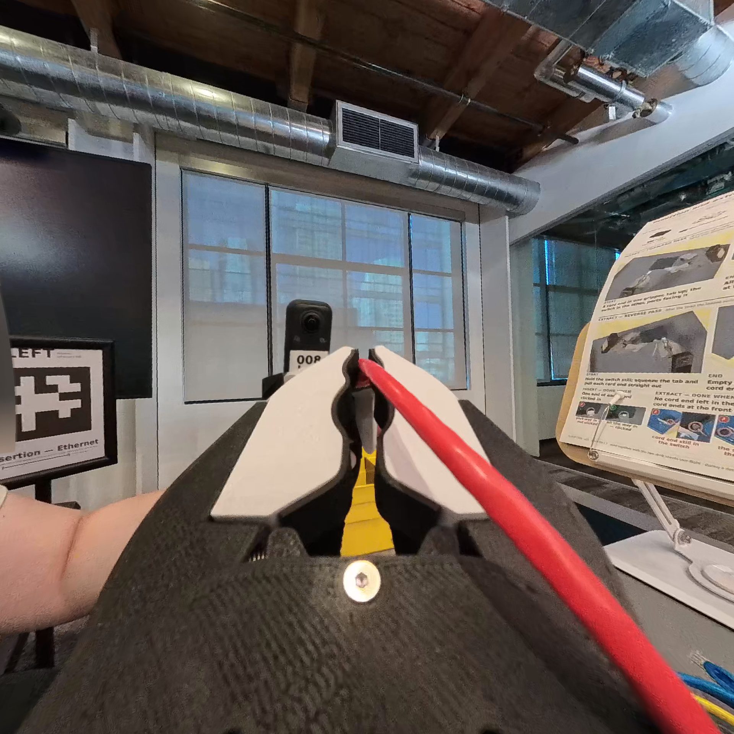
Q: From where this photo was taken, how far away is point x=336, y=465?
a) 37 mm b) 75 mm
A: b
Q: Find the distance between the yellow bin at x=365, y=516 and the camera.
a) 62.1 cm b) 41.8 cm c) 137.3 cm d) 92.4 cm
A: b
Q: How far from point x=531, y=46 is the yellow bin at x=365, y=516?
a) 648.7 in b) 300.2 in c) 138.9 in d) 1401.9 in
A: c
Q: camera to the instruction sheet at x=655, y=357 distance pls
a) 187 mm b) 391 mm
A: b
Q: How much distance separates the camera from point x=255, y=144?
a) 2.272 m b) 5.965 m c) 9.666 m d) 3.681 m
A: a
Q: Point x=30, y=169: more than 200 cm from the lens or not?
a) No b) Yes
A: a
